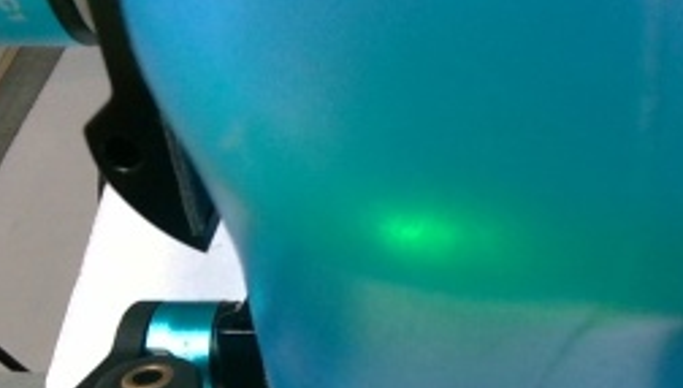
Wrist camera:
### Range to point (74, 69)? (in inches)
About 66.2 inches.

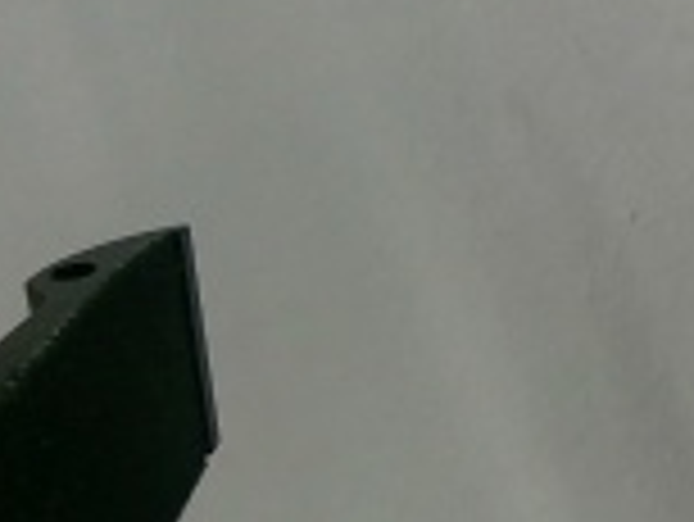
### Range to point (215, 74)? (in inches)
About 8.5 inches.

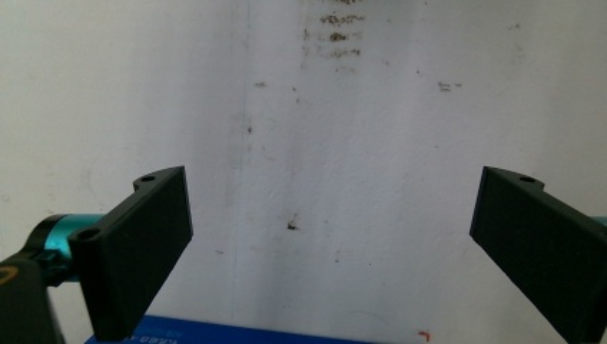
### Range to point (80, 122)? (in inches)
About 8.7 inches.

